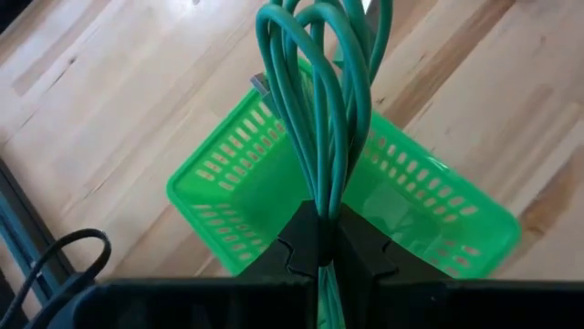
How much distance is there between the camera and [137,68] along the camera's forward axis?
256 millimetres

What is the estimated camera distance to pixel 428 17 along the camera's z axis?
0.22 meters

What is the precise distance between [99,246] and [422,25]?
29.8cm

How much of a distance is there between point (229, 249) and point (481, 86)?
0.20 m

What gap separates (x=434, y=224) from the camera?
0.18 metres

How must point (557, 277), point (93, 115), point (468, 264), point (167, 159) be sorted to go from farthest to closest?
point (93, 115) > point (167, 159) > point (557, 277) > point (468, 264)

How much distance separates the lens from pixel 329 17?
0.244ft

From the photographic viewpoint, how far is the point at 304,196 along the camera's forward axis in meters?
0.20

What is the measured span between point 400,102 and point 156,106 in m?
0.19

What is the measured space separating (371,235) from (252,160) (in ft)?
0.45

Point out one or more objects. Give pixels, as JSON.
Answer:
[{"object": "green basket", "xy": [365, 215]}, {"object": "bundled green USB cable", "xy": [319, 120]}]

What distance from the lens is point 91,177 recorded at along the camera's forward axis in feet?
0.79

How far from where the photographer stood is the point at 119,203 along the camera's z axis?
0.23 meters

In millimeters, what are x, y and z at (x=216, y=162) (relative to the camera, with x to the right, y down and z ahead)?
(-46, -3, 175)

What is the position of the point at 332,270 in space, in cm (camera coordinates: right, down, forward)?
(1.2, 3.1, 8.9)

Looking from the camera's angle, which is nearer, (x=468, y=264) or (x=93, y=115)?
(x=468, y=264)

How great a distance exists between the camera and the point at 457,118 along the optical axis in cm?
20.1

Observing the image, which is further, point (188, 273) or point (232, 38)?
point (232, 38)
